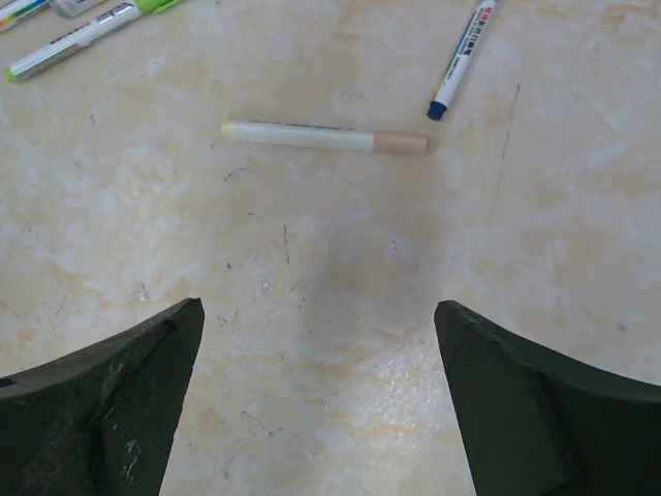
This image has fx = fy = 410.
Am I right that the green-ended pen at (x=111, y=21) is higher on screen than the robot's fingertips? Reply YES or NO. YES.
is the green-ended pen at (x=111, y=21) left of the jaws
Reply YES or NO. YES
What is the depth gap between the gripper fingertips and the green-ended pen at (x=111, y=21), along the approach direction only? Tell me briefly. 19.2 centimeters.
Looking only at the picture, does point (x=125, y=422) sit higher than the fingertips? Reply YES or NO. NO.
